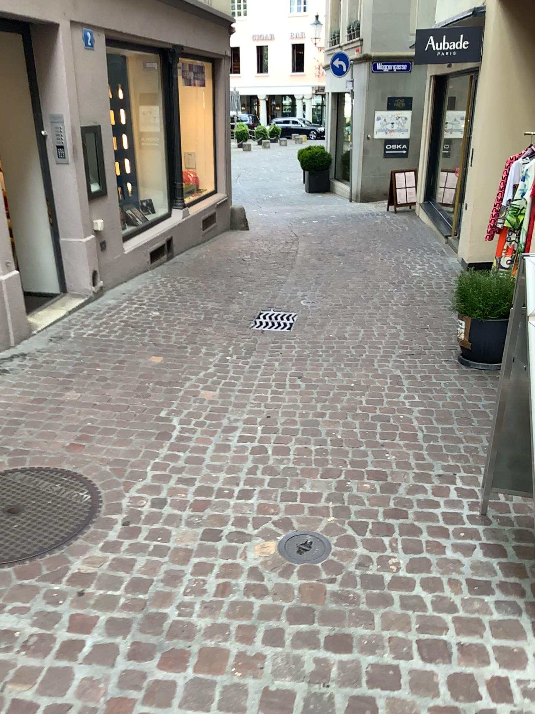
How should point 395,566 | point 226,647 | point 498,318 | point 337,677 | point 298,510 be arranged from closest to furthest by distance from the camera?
point 337,677
point 226,647
point 395,566
point 298,510
point 498,318

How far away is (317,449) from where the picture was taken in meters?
3.19

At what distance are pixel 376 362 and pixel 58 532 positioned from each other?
8.59 feet

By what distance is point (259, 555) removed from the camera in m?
2.35

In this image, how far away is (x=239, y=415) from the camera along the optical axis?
361 cm

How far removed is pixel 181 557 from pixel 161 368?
2.13 m

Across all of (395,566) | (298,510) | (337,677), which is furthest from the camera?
(298,510)

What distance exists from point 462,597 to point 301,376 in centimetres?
227

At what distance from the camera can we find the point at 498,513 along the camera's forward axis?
2510 millimetres

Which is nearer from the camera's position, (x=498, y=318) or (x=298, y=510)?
(x=298, y=510)

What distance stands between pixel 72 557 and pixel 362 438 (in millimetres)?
1643

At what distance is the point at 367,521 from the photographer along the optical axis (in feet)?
8.31

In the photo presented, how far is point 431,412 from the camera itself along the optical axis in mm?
3551

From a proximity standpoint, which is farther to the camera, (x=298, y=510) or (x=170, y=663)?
(x=298, y=510)

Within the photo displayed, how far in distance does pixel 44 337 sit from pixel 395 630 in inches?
152

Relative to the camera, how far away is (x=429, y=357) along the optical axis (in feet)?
14.5

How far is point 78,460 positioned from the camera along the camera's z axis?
120 inches

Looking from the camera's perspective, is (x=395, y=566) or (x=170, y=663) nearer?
(x=170, y=663)

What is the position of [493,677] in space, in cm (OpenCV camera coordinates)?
(67, 97, 176)

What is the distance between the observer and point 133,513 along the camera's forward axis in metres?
2.63

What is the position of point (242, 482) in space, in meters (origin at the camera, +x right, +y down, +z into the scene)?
(-0.12, 0.65, 2.88)

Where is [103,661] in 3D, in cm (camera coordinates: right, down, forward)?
(-51, 98, 187)

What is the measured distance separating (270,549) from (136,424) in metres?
1.38
